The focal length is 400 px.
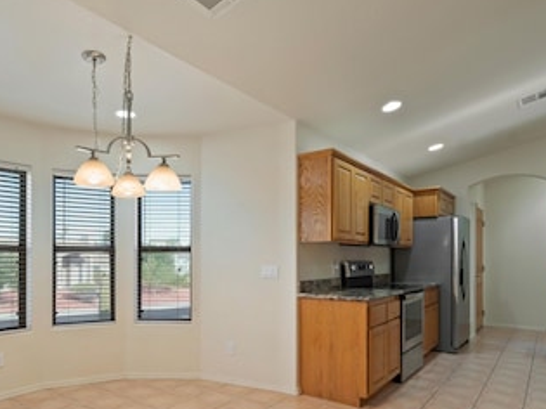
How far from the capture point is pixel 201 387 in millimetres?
3799

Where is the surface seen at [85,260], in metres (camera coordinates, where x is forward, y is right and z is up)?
(3.98, -1.99, -0.61)

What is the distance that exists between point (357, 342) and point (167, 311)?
2029mm

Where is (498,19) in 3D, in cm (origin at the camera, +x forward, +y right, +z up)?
(291, 139, 114)

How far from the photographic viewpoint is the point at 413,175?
23.5 feet

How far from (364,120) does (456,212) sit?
3.30 m

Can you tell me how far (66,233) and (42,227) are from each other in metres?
0.24

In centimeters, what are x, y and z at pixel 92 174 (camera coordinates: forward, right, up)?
(232, -109, 17)

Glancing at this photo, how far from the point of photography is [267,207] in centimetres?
403

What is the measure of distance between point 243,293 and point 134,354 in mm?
1374

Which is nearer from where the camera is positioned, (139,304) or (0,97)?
(0,97)

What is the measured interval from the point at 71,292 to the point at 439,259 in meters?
4.70

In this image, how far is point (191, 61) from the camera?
2722mm

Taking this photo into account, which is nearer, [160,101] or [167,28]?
[167,28]

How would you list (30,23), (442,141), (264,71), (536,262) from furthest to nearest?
1. (536,262)
2. (442,141)
3. (264,71)
4. (30,23)

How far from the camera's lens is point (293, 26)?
2575 mm

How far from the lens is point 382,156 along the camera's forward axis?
5.75m

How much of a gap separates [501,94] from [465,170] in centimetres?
270

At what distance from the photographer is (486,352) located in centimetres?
565

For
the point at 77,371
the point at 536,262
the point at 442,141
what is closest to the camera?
the point at 77,371

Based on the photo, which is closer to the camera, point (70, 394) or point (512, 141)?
point (70, 394)

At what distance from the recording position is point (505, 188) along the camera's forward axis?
7927 millimetres

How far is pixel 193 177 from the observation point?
4.35 m
